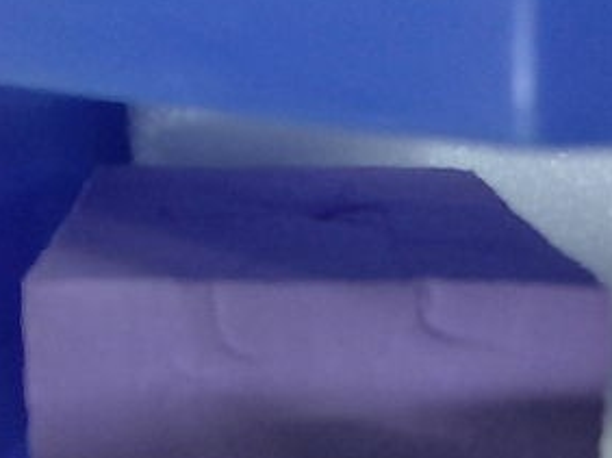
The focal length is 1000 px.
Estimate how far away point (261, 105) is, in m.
0.077
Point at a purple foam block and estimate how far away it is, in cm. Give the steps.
Location: (317, 385)
Opposite edges: (27, 389), (602, 389)
Apparent size = 602 - 27 = 575 px
True size: about 5.4 cm
Depth = focal length * true size / apparent size = 1000 * 5.4 / 575 = 9.4 cm
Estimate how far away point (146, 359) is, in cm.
9.4
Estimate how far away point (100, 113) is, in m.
0.172
